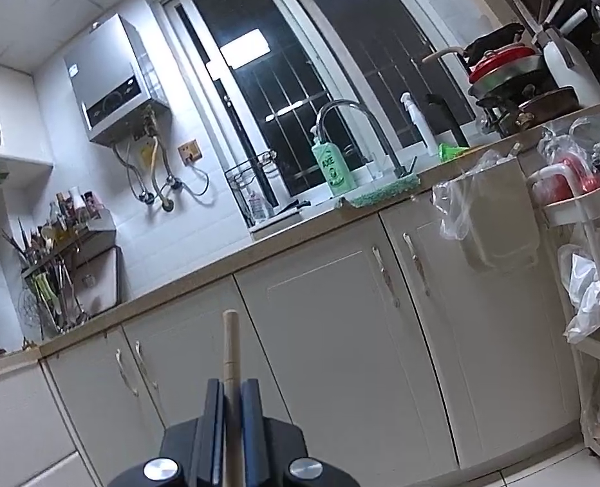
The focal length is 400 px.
### Looking at this photo, what's the depth of the surface at (125, 341)? A rough figure will do.
It's about 1.0m away.

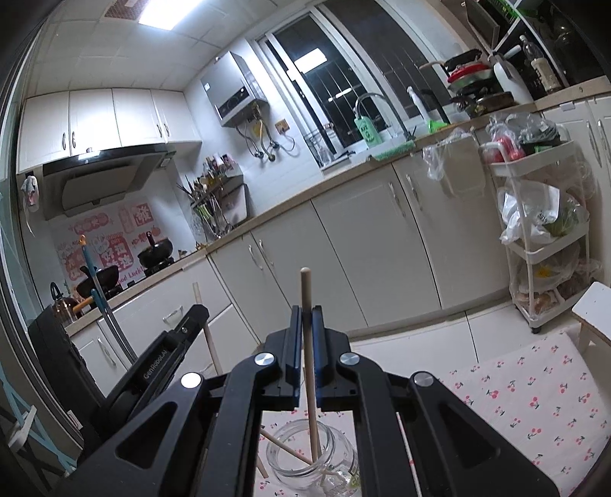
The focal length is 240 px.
### Looking at this photo, what's the depth of the surface at (332, 306)? A rough figure will do.
It's about 1.1m away.

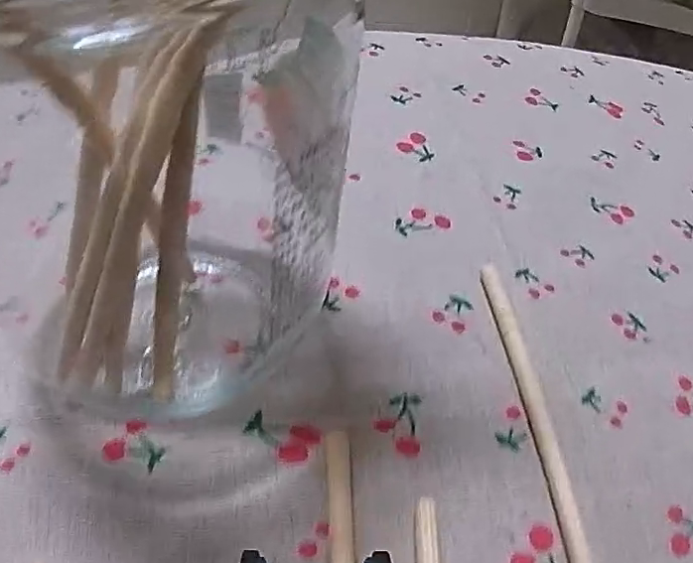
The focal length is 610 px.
### Looking at this photo, what's the depth of the surface at (612, 37)? A rough figure will do.
It's about 0.8m away.

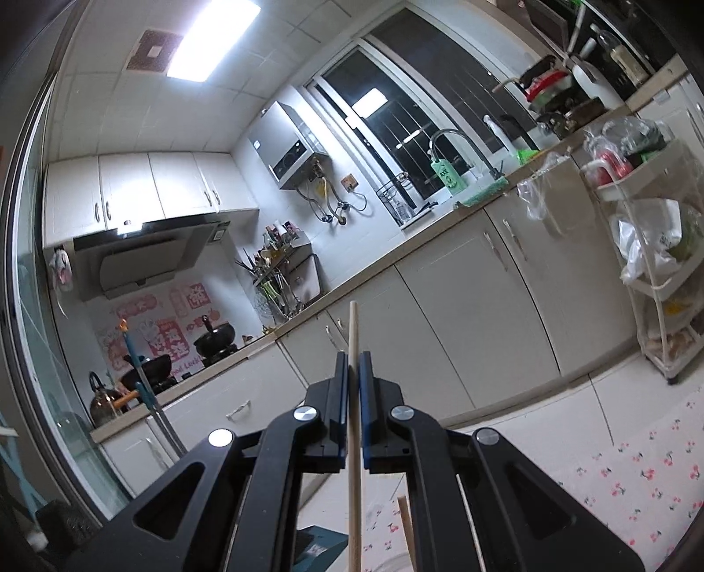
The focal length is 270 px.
### Looking at this photo, what's the depth of the surface at (498, 391)? A rough figure will do.
It's about 0.9m away.

